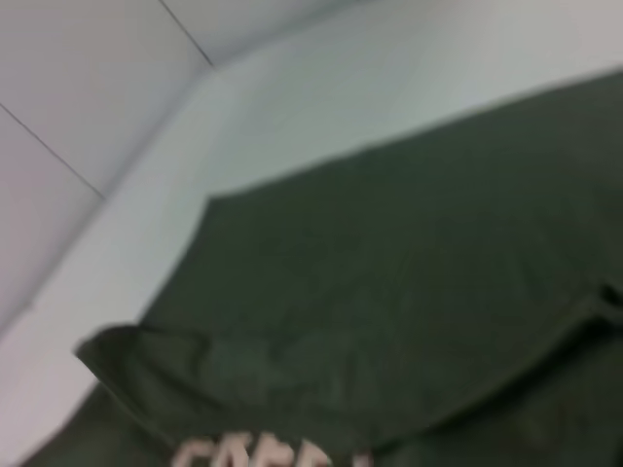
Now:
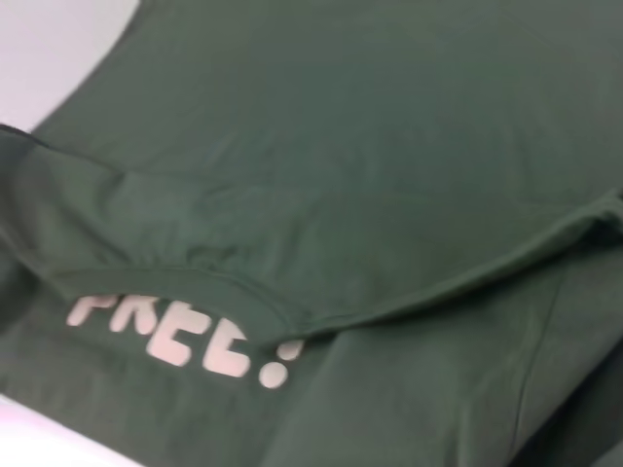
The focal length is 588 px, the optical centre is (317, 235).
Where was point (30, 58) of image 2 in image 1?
[97, 310]
